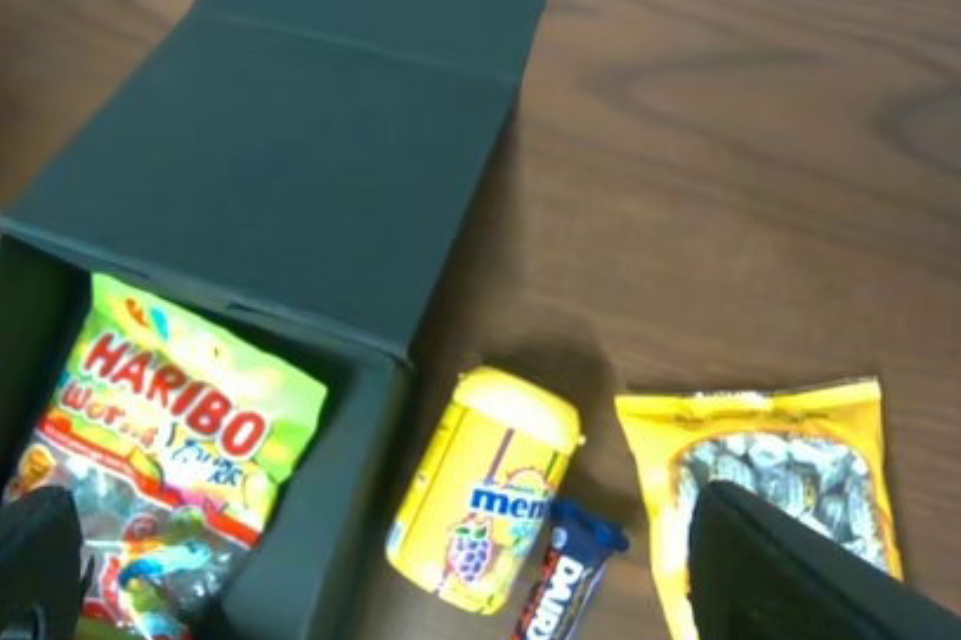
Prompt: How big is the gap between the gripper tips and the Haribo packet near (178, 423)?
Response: Around 0.295 metres, I'd say.

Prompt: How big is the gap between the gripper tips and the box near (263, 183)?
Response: Around 0.281 metres, I'd say.

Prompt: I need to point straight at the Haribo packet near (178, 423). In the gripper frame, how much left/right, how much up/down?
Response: You'd move 0.096 metres to the left and 0.154 metres down.

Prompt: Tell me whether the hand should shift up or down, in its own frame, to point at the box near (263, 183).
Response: In gripper coordinates, pointing straight at the box near (263, 183) requires the gripper to move down.

